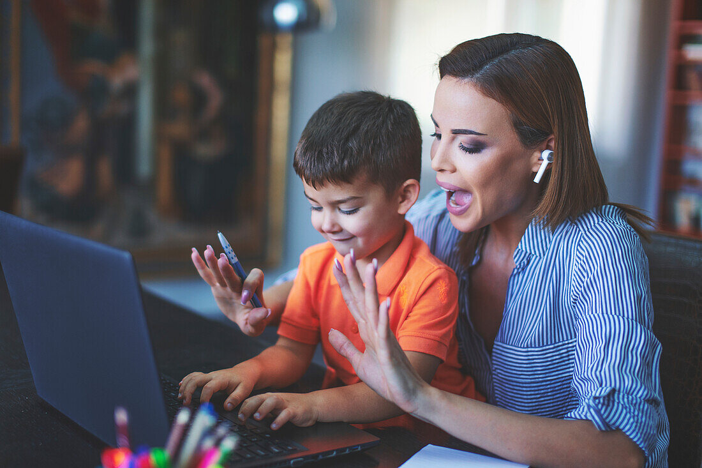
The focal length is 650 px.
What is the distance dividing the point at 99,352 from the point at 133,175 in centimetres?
288

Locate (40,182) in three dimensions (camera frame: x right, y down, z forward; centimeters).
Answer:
(-153, -25, 320)

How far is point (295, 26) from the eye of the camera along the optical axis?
3020 mm

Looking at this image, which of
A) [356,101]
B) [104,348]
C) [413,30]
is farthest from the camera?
[413,30]

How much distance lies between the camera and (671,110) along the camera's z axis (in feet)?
11.6

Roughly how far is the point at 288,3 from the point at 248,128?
0.95 metres

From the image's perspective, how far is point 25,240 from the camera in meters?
0.77

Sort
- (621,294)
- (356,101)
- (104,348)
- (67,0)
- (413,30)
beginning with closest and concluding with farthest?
(104,348) < (621,294) < (356,101) < (67,0) < (413,30)

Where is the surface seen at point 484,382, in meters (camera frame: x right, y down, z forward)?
(0.25, 0.28, 1.24)

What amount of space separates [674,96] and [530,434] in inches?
129

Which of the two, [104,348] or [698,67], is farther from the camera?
[698,67]

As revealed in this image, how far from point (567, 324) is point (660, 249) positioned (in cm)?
24

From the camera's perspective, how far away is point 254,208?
392cm

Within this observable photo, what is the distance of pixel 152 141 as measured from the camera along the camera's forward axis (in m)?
3.44

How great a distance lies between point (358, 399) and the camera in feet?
3.03

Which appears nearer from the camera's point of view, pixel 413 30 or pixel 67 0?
pixel 67 0

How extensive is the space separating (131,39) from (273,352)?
2.69 meters

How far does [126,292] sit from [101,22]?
9.75 ft

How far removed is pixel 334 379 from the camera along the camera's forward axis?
1.12m

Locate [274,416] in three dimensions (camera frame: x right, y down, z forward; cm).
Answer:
(-10, 25, 88)

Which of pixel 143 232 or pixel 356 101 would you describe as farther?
pixel 143 232

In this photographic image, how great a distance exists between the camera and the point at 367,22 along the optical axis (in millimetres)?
3795

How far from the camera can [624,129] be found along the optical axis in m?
3.68
